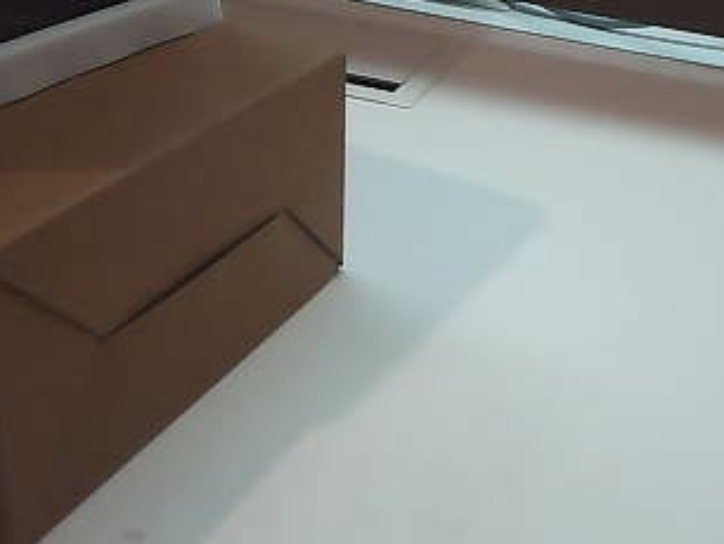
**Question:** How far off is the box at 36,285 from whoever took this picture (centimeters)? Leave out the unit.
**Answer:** 27.4

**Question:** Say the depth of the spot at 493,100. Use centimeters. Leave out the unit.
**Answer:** 58.1

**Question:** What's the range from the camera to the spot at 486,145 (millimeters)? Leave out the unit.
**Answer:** 532

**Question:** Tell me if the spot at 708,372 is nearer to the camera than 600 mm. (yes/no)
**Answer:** Yes.

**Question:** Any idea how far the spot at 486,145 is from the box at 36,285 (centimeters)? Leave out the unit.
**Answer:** 30.0

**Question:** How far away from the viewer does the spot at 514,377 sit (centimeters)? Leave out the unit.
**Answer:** 36.9

